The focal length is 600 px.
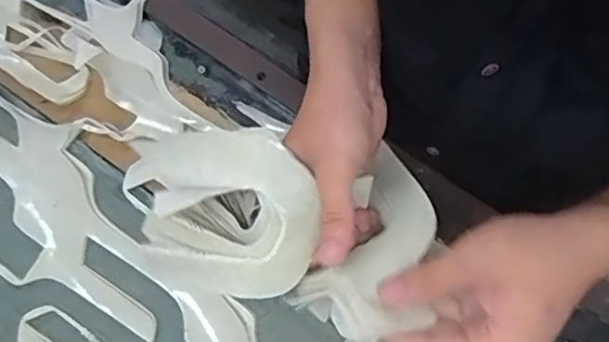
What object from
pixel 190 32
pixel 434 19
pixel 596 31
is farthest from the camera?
pixel 190 32

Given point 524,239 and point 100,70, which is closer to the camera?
point 524,239

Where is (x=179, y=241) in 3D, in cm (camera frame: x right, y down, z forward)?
(-8.3, 4.7, 39.8)

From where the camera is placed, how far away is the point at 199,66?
622mm

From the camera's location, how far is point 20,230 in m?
0.588

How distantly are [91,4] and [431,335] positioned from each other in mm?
481

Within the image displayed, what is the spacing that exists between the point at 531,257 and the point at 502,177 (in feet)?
0.484

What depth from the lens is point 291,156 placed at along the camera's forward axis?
360 mm

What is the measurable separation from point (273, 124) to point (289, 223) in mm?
240

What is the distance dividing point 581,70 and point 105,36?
46.4cm

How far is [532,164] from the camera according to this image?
0.443 m

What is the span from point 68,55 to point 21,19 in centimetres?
6.4

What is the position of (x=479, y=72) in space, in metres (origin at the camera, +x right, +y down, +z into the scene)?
(0.107, -0.060, 0.367)

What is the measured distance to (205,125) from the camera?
59.3cm

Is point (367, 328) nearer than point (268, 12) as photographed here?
Yes

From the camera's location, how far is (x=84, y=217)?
0.584 metres

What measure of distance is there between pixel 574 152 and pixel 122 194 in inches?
16.16

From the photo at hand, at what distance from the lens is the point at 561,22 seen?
32.3 centimetres

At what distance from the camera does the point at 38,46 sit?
0.613 m

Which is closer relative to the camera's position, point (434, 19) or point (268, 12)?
point (434, 19)

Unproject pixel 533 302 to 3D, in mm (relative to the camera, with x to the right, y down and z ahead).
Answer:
(125, 72, 327)

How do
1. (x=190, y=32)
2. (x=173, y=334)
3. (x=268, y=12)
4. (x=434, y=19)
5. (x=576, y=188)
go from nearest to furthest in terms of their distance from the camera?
(x=434, y=19)
(x=576, y=188)
(x=173, y=334)
(x=190, y=32)
(x=268, y=12)

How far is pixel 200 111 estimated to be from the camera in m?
0.603
